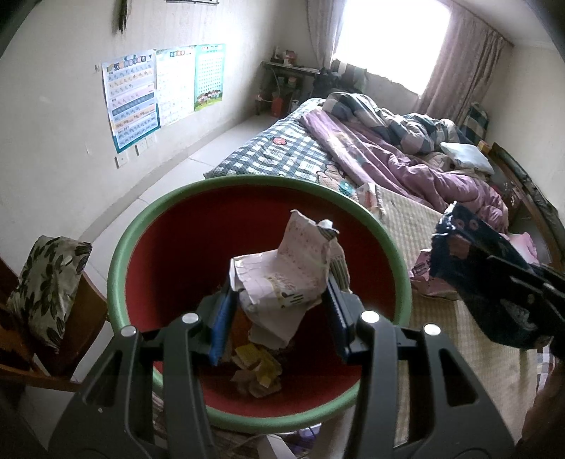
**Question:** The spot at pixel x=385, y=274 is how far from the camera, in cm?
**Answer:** Around 17.1 cm.

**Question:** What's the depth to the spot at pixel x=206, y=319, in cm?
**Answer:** The camera is 7.5 cm from the spot at pixel x=206, y=319.

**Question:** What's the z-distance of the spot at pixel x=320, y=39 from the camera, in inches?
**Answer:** About 72.4 in from the camera.

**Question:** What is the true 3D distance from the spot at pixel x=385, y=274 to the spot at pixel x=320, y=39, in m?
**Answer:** approx 2.771 m

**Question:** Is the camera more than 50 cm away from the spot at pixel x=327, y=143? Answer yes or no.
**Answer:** Yes

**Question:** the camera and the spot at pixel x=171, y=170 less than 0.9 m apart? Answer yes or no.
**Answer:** No

